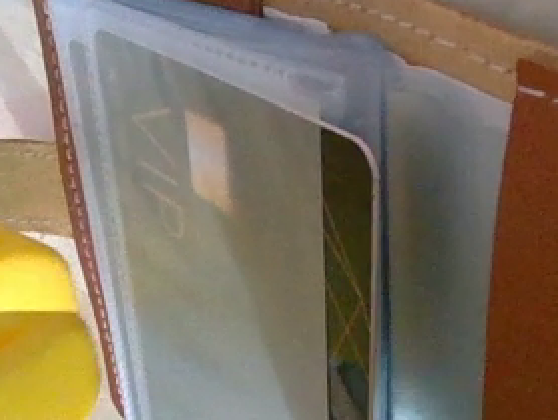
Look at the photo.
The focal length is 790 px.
Prompt: Estimate the distance from the camera to the spot at 538,292. (Unit: millimetres) Return JSON.
Response: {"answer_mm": 70}

Prompt: what depth is the spot at 71,296 at
(Unit: millimetres) Return JSON.
Response: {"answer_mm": 137}

Prompt: How far away does the spot at 432,292 sit from the point where this was shot in millimetres? Return JSON.
Response: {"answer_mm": 88}

Prompt: Measure the straight-line distance from the spot at 187,131 to the spot at 538,292. (Unit: millimetres) Return JSON.
Response: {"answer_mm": 51}

Prompt: Could you check which is nearer to the camera, the spot at 141,348 or the spot at 448,266? Return JSON.
Response: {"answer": "spot at 448,266"}

Prompt: Quick one: depth of the spot at 187,131 in millimetres? Return JSON.
Response: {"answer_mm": 103}

Prompt: Could you estimate how far the spot at 534,205 is from the camera in millimetres? Return JSON.
Response: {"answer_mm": 68}

